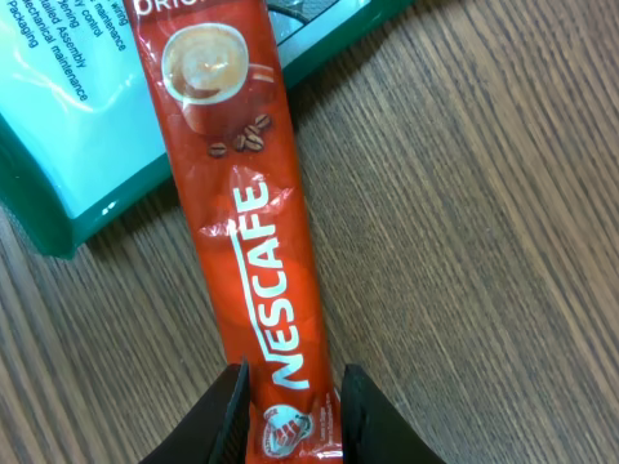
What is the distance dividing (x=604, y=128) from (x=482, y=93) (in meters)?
0.033

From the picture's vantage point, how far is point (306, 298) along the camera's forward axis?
0.092m

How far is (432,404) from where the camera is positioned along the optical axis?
11.1 centimetres

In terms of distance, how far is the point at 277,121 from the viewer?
87 millimetres

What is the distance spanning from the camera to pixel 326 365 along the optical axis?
0.096 meters

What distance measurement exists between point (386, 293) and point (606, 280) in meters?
0.058

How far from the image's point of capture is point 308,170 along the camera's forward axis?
11.1 centimetres

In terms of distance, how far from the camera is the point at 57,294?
0.359ft

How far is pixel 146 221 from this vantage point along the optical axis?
0.110 meters

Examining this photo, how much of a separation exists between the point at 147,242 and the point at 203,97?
0.046 meters

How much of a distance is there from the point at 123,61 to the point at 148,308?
62mm

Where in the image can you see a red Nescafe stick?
(241, 221)

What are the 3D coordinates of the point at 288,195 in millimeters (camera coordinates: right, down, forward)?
(-5, -8, 89)

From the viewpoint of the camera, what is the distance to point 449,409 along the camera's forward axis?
4.36 inches

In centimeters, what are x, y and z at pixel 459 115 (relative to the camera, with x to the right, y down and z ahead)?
(4.0, -3.1, 11.2)
